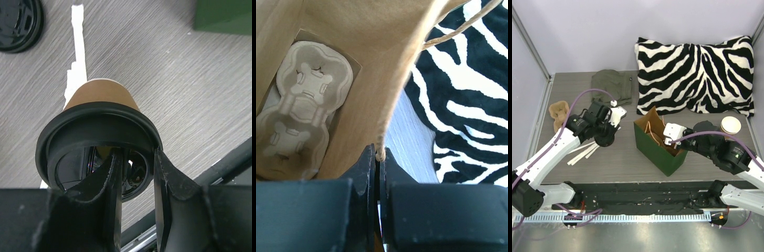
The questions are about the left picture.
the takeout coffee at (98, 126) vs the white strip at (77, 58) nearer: the takeout coffee
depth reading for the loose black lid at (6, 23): 260 mm
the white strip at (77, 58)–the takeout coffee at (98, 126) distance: 185 mm
